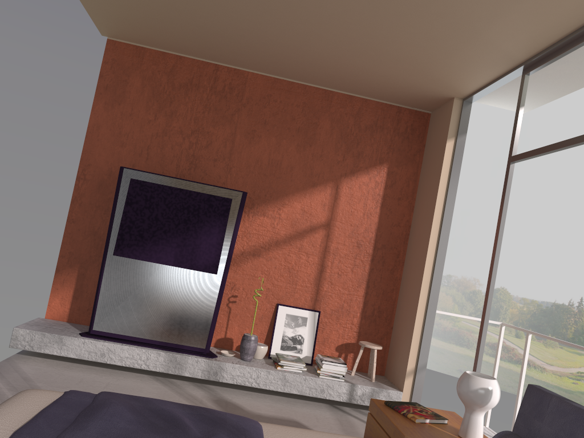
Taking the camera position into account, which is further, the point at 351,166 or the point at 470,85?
the point at 351,166

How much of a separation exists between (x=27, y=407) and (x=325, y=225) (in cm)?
368

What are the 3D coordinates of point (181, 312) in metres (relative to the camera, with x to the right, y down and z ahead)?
(-1.02, 0.86, 4.67)

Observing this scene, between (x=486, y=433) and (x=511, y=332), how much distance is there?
1676 cm

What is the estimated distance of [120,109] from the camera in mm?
5134

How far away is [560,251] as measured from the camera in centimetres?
1931

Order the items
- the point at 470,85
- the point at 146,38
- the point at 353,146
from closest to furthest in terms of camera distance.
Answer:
the point at 470,85, the point at 146,38, the point at 353,146

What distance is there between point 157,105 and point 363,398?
3.53 metres

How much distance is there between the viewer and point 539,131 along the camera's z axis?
20390 millimetres

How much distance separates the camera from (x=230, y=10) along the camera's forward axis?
403 cm

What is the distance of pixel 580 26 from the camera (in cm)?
329

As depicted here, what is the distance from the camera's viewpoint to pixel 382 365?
534cm

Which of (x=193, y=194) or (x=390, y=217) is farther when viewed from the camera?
(x=390, y=217)

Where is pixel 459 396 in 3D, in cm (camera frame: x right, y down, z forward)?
(90, 96, 272)

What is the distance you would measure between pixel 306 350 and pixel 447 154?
7.91 ft

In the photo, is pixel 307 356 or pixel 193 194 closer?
pixel 193 194

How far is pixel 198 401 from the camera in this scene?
166 inches

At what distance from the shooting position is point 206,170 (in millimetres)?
5211

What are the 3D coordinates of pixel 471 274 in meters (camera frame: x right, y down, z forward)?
(7.41, 2.30, 20.90)

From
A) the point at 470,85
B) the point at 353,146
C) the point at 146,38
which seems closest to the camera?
the point at 470,85

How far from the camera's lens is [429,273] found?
4.85 metres

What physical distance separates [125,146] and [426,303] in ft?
11.0

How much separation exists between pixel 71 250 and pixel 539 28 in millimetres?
4478
